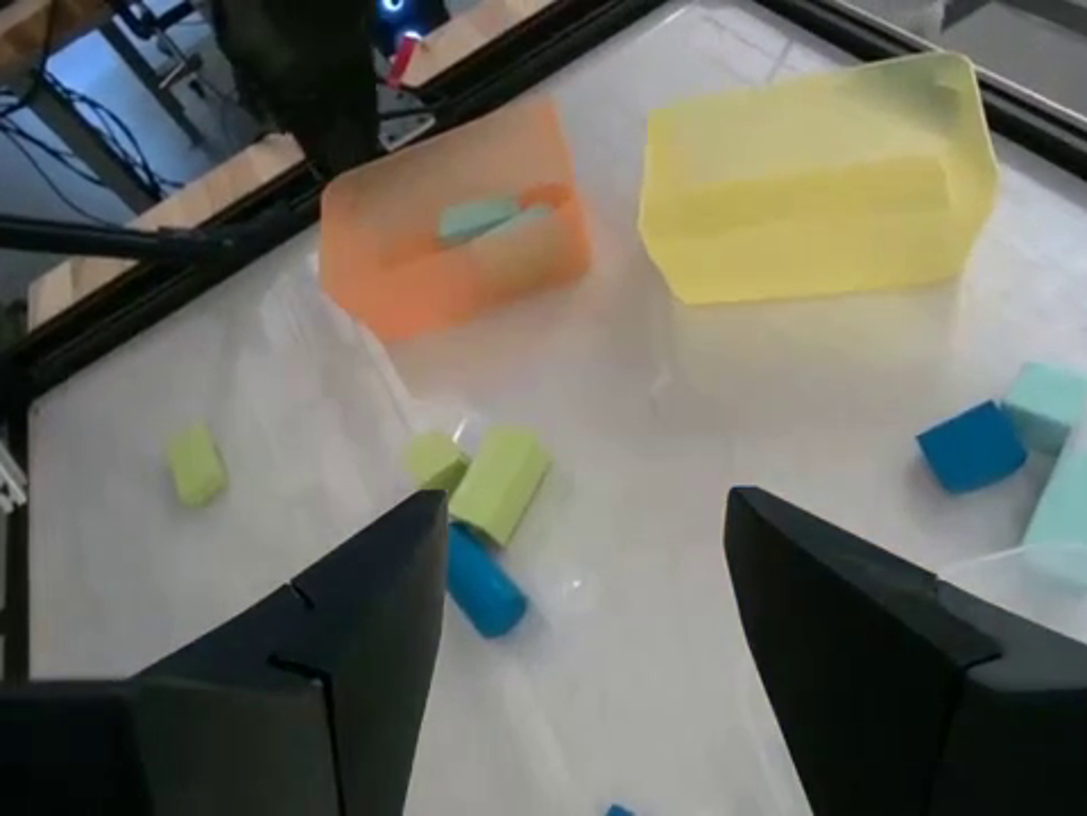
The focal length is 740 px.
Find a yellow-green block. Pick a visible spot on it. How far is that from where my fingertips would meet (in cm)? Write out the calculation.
Where the fingertips would meet: pixel (606, 530), depth ≈ 10.9 cm
Yellow-green block: pixel (497, 490), depth ≈ 41.1 cm
Forward = object depth - fingertip depth = 41.1 - 10.9 = 30.2 cm
Right of the fingertips ≈ -3.2 cm
Down from the fingertips ≈ 2.9 cm
Total distance = sqrt(forward^2 + right^2 + down^2) = sqrt(30.2^2 + (-3.2)^2 + 2.9^2) = 30.5 cm
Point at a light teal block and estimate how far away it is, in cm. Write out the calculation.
Location: (1049, 393)
Edges: (1026, 442), (1064, 367)
Apparent size = sqrt((1064 - 1026)^2 + (442 - 367)^2) = 84 px
Physical size ≈ 3.9 cm
Distance = focal length * physical size / apparent size = 740 * 3.9 / 84 = 34.4 cm
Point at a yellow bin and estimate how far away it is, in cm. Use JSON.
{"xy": [818, 193], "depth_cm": 48.3}
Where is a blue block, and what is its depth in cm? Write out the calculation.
Location: (974, 452)
Edges: (932, 471), (1013, 430)
Apparent size = sqrt((1013 - 932)^2 + (471 - 430)^2) = 91 px
Physical size ≈ 4.0 cm
Distance = focal length * physical size / apparent size = 740 * 4.0 / 91 = 32.5 cm
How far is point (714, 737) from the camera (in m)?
0.336
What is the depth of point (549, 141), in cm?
53.5
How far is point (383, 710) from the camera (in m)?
0.072
